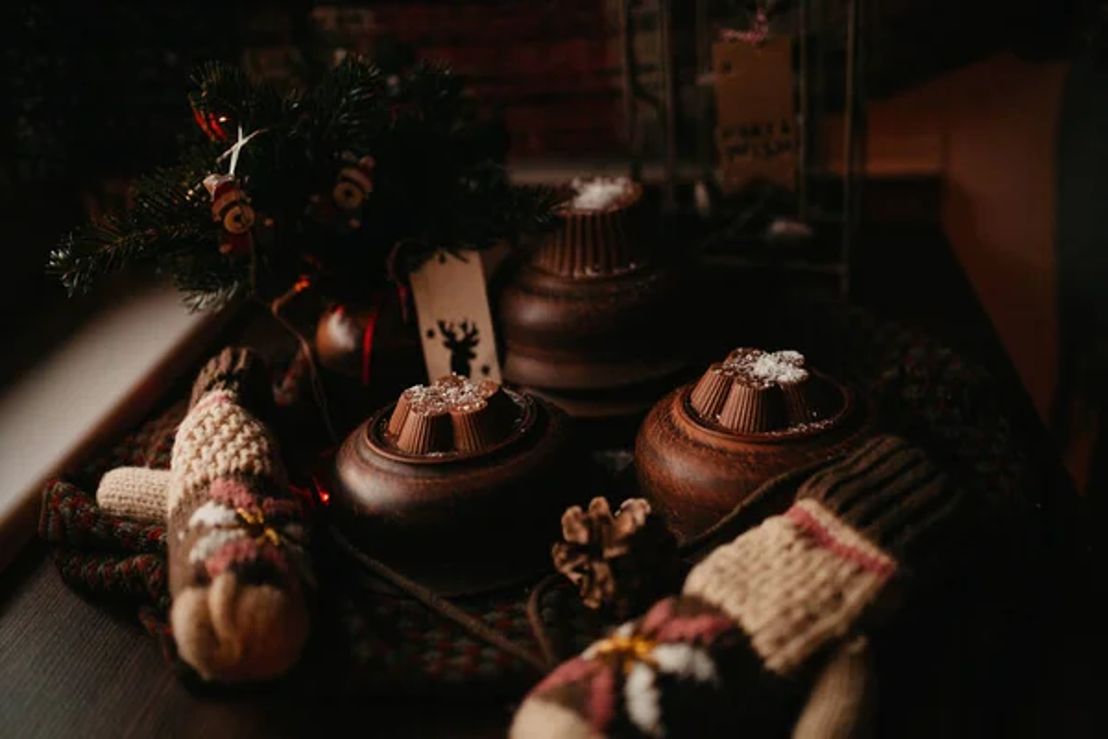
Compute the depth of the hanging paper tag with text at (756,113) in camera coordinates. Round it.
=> 44 inches
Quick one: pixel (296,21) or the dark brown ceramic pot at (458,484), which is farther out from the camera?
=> Pixel (296,21)
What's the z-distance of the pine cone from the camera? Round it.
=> 31 inches
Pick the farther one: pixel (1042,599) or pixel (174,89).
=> Pixel (174,89)
